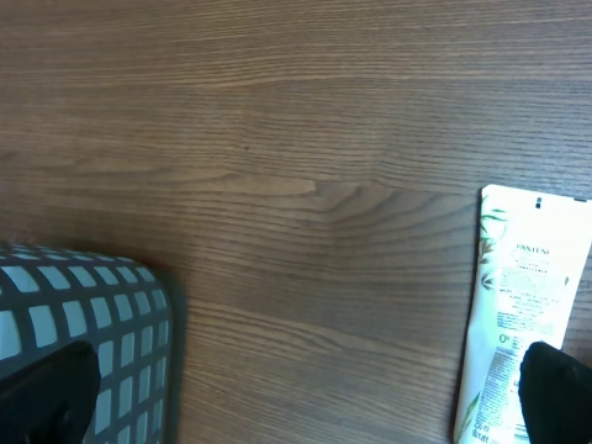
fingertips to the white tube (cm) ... 25.0
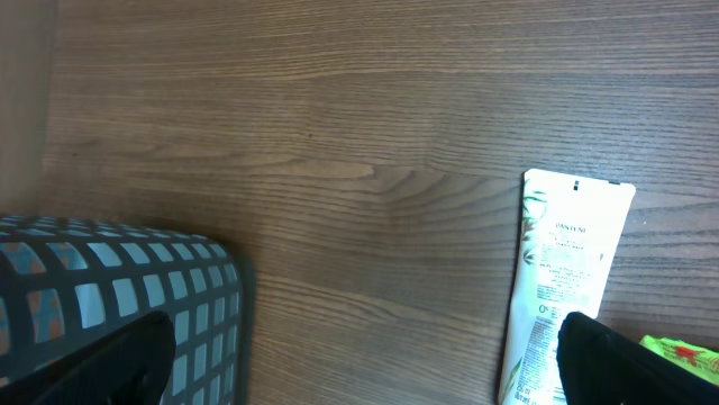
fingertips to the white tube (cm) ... 24.9
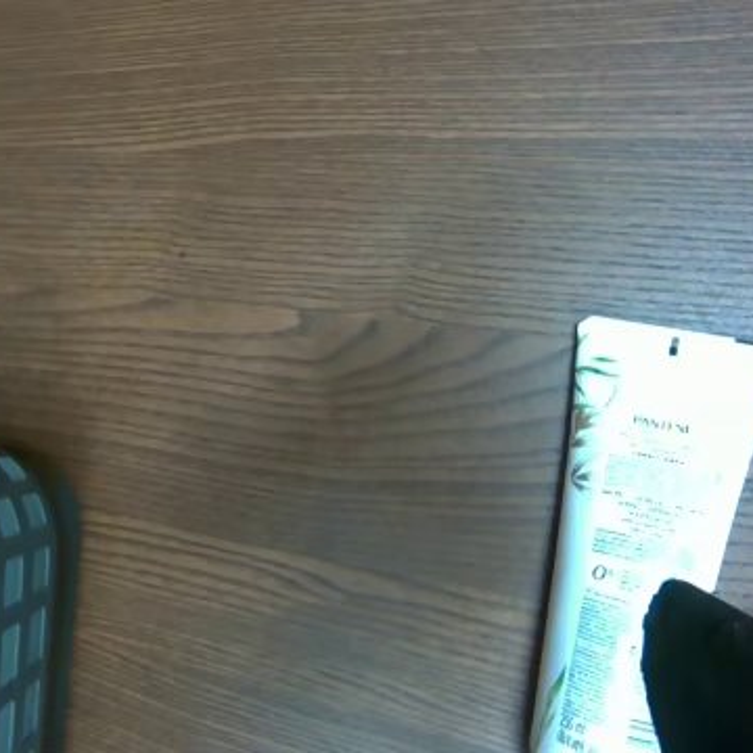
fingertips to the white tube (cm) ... 25.0
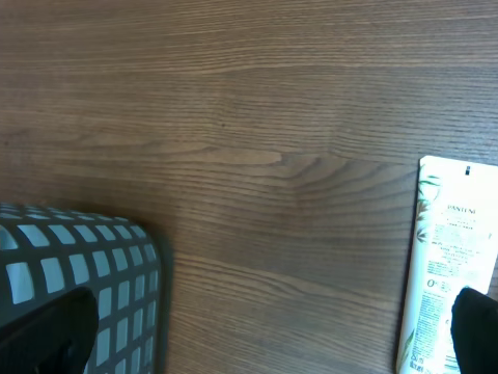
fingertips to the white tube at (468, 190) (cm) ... 24.9
